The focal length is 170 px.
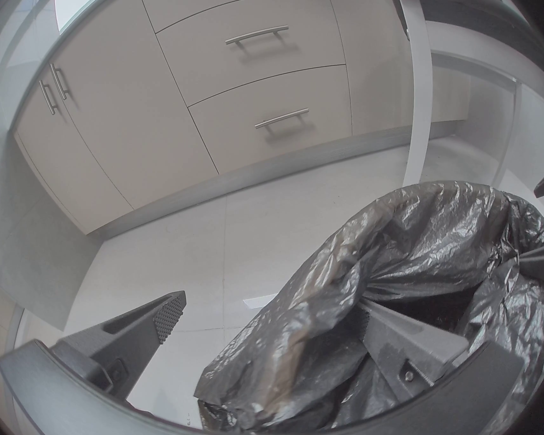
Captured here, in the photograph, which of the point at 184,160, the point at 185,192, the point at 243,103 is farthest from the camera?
the point at 185,192

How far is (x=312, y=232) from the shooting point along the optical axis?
1.311 ft

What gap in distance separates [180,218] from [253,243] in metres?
0.356

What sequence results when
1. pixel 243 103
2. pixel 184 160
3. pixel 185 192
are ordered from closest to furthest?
pixel 243 103 → pixel 184 160 → pixel 185 192

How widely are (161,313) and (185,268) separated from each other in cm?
39.8

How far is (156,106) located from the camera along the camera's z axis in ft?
1.058

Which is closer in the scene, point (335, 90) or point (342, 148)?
point (335, 90)

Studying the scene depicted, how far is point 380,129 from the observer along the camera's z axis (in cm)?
48.7

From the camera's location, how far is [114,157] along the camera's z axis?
36.9 cm

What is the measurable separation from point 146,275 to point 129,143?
0.411 metres

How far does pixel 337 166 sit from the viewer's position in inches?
23.07

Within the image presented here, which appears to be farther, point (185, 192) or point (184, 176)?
point (185, 192)

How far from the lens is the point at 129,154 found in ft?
1.251

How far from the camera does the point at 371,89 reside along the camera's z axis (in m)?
0.390

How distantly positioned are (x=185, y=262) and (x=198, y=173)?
0.276 m

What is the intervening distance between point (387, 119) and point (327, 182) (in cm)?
33.1

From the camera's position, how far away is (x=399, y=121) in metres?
0.468

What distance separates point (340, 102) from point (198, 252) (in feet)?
2.006

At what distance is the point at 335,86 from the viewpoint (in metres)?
0.380

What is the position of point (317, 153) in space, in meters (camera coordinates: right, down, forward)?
(0.172, -0.235, 0.580)

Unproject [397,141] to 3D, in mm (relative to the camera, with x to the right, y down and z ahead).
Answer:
(544, -321, 574)

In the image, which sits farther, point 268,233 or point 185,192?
point 185,192

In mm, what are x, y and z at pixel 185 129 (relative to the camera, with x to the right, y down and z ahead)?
(-236, -245, 388)
